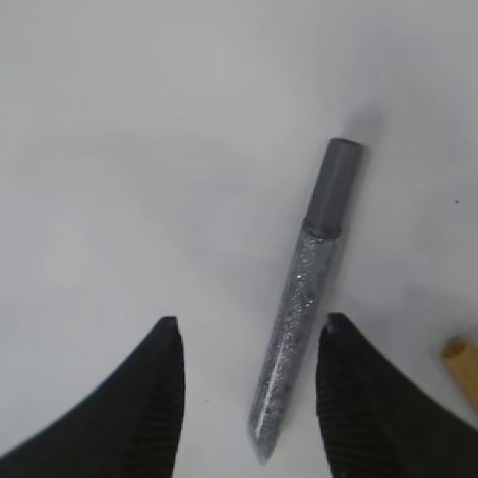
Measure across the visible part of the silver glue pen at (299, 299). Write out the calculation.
Real span ≈ 1.3 cm
Opposite edges: (282, 294), (317, 305)
Span in pixels = √((317 − 282)² + (305 − 294)²) = 37 px
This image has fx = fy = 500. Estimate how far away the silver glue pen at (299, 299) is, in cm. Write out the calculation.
Distance = focal length × real span / span in pixels = 500 × 1.3 / 37 = 17.6 cm
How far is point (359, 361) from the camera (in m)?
0.094
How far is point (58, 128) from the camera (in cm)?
18.9
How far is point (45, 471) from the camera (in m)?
0.062
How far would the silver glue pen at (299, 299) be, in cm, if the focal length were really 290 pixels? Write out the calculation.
Distance = focal length × real span / span in pixels = 290 × 1.3 / 37 = 10.2 cm
